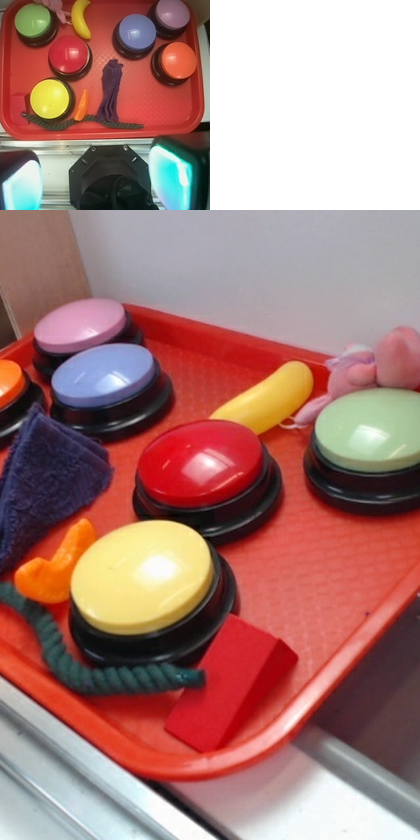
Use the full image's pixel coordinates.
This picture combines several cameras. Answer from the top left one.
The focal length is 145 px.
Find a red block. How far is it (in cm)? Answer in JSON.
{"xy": [20, 103], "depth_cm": 27.3}
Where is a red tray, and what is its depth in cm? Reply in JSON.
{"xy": [156, 100], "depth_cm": 28.7}
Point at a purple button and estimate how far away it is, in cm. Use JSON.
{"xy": [135, 31], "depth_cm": 26.1}
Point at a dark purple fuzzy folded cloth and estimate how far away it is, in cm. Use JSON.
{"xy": [110, 91], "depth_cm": 24.0}
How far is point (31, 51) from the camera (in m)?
0.293
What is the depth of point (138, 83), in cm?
28.9
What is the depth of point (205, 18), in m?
0.270
